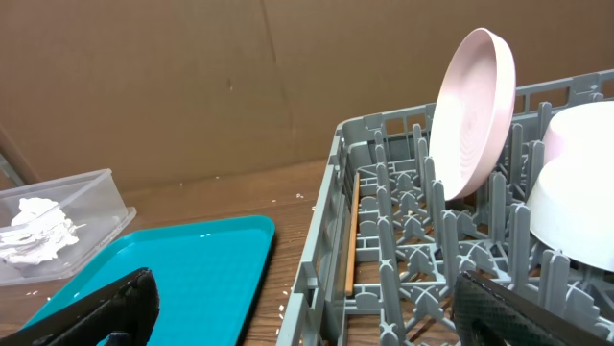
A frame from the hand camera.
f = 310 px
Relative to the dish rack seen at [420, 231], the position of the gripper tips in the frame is lower.
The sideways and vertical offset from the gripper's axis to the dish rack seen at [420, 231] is 0.129 m to the right and 0.133 m down.
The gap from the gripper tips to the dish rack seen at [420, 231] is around 0.286 m.
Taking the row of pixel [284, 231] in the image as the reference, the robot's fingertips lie below it.
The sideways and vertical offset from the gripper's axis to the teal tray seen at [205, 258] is 0.140 m to the left and 0.220 m down.
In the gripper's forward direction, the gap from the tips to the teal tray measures 0.274 m.
